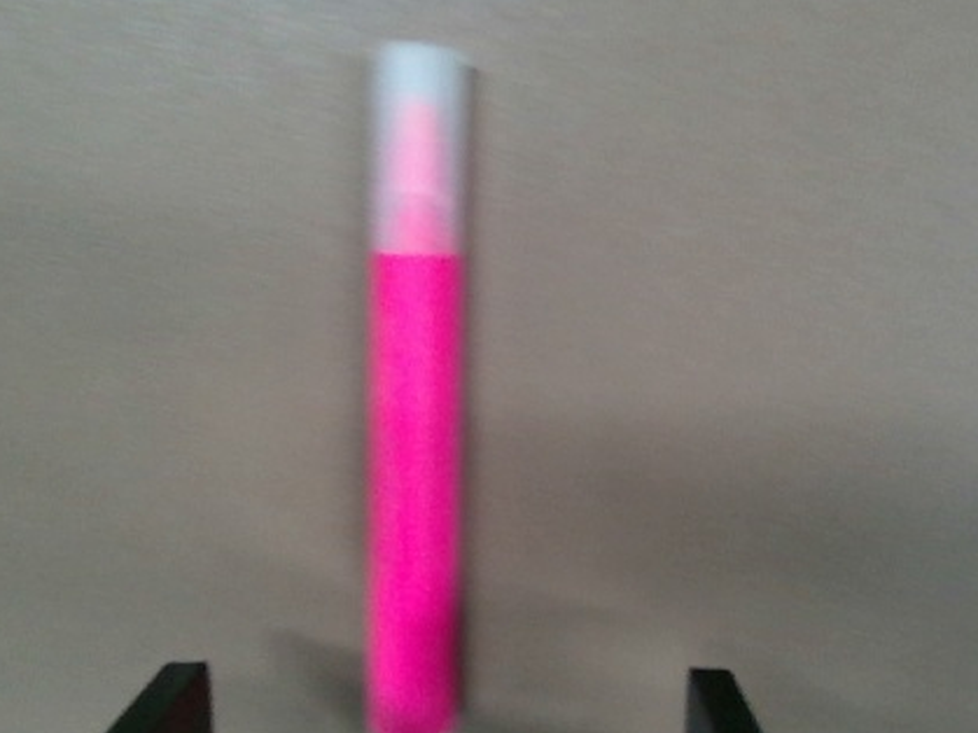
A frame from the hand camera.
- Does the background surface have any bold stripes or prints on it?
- No, it looks plain, with only soft shadows across it.
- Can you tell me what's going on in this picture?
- A bright pink pen or marker with a see-through cap lies on a greyish-brown surface, with two dark gripper tips peeking in at the bottom edge.
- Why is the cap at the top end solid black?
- The cap isn't black; it's translucent and whitish, with a paler pink tip showing through it.
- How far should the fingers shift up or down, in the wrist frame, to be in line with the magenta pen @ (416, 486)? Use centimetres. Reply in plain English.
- Looking through the wrist camera, the vertical separation between the gripper's forward line and the magenta pen @ (416, 486) is 4 cm up.
